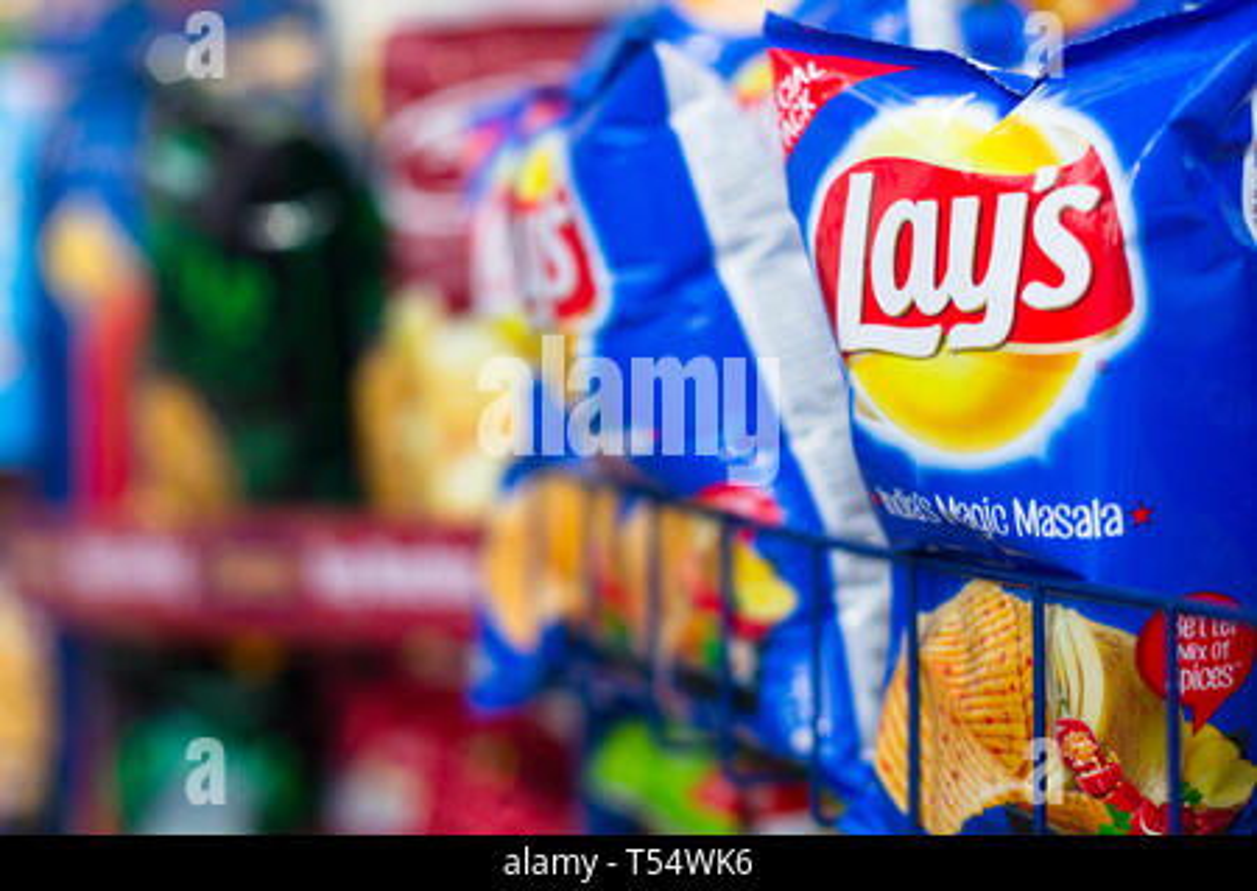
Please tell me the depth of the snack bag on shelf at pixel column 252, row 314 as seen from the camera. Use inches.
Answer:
It's about 47.2 in away.
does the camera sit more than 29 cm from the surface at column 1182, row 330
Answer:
Yes.
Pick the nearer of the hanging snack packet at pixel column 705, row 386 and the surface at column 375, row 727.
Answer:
Should be the hanging snack packet at pixel column 705, row 386.
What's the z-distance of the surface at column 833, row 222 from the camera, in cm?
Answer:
Estimated at 61.6 cm.
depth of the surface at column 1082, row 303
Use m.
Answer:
About 0.572 m from the camera.
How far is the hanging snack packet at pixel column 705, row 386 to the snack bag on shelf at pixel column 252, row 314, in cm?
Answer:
Just about 54.6 cm.
